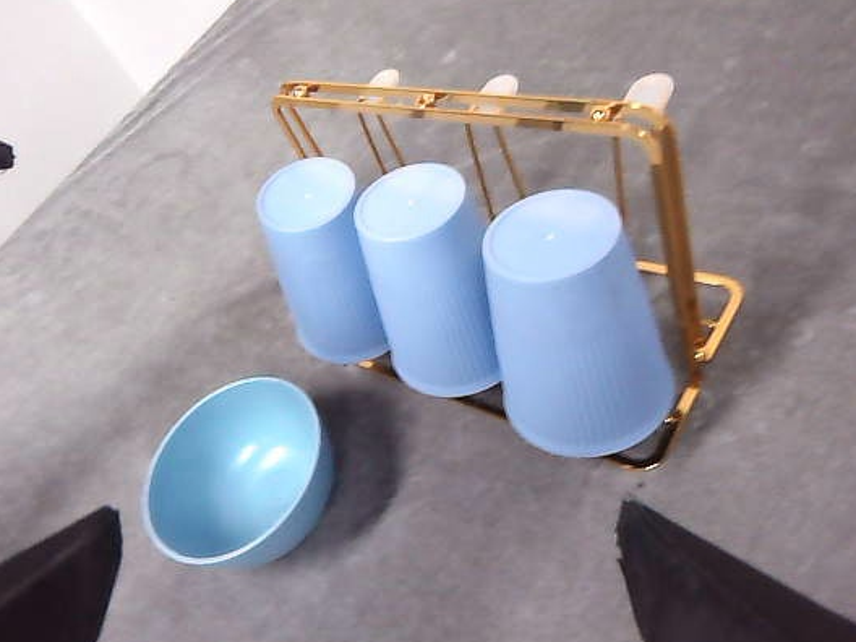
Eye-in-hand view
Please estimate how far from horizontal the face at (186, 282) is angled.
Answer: roughly 0 degrees
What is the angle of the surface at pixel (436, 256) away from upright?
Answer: roughly 9 degrees
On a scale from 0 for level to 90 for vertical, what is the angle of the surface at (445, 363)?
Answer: roughly 82 degrees
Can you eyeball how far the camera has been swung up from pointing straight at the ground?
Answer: roughly 44 degrees
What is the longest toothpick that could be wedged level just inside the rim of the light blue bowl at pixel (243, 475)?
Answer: roughly 112 mm
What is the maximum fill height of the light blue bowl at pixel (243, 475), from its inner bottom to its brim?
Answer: roughly 48 mm
